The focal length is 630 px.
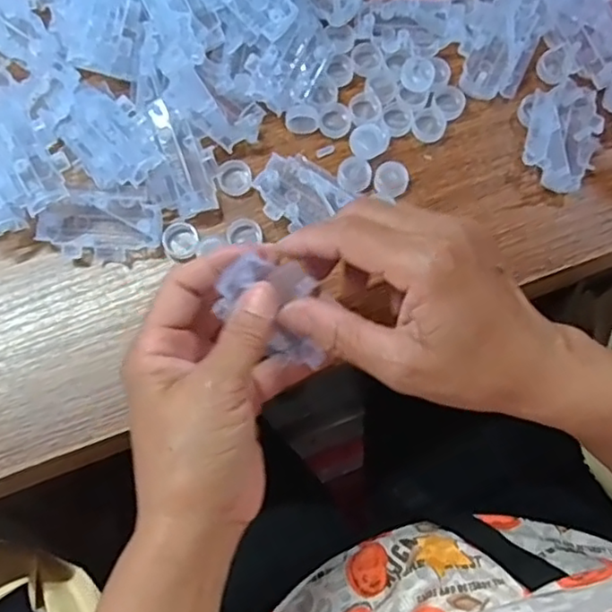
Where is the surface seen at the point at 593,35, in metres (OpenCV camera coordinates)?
(0.185, -0.174, 0.404)

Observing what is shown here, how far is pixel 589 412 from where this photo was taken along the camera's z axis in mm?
278

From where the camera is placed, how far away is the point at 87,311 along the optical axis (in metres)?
0.360

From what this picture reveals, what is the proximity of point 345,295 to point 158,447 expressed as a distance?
128 millimetres

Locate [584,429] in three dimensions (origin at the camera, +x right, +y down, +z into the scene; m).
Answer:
(0.128, 0.057, 0.284)

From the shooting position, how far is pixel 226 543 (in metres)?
0.277

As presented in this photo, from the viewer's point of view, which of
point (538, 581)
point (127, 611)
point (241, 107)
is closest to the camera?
point (127, 611)

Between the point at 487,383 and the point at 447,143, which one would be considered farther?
the point at 447,143

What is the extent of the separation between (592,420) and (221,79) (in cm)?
27.6

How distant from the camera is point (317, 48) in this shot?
395mm

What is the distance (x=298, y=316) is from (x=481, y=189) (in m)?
0.167

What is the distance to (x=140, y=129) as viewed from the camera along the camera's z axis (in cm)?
36.2

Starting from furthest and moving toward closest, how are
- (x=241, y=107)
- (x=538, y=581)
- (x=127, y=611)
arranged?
1. (x=241, y=107)
2. (x=538, y=581)
3. (x=127, y=611)

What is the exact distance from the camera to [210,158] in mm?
365

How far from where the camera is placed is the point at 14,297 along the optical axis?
0.362 m

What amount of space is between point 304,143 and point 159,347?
0.175 metres

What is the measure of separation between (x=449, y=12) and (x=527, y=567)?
1.133 ft

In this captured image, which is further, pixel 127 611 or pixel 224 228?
pixel 224 228

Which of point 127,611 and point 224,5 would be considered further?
point 224,5

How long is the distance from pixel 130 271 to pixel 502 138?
242 millimetres

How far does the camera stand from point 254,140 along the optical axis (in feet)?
1.251

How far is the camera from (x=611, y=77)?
39.9cm

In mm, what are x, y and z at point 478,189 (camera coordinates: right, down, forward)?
(105, -71, 382)
